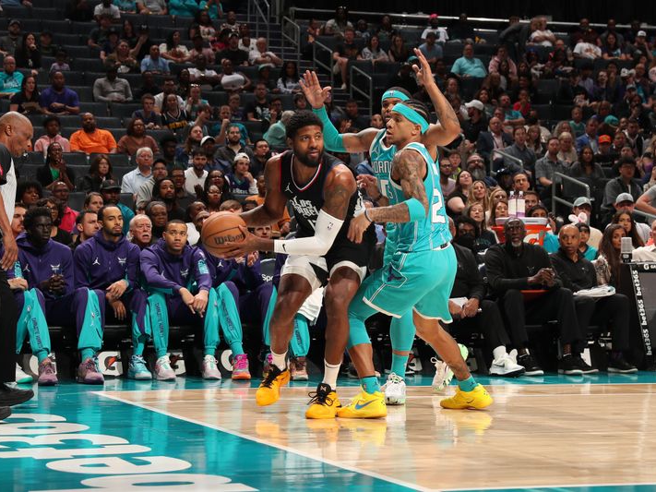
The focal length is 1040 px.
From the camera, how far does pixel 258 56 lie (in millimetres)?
17518

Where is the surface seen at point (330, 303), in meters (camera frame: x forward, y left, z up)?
(6.30, -0.02, -0.35)

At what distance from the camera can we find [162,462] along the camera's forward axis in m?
4.51

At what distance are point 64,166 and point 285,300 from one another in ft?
20.9

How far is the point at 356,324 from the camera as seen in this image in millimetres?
6451

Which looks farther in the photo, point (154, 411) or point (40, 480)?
point (154, 411)

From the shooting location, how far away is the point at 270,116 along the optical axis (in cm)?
1534

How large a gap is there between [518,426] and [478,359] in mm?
3999

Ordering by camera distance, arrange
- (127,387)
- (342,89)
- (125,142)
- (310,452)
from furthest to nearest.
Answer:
(342,89), (125,142), (127,387), (310,452)

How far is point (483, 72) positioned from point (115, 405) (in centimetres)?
1336

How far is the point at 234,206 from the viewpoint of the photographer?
366 inches

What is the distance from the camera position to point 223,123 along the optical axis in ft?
47.2

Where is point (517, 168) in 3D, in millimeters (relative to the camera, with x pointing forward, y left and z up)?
(15097, -2747, 1126)

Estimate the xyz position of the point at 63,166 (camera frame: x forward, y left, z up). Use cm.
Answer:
(1204, 305, 91)

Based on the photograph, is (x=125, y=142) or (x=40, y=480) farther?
(x=125, y=142)

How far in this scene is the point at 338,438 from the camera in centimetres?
539

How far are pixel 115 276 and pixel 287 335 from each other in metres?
3.02

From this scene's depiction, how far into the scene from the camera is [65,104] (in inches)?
570

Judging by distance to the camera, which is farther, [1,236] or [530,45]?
[530,45]

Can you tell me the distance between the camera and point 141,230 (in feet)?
30.7

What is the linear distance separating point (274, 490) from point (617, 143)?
1370 centimetres

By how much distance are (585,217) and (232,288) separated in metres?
5.01

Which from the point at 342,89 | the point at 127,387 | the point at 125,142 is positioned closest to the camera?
the point at 127,387
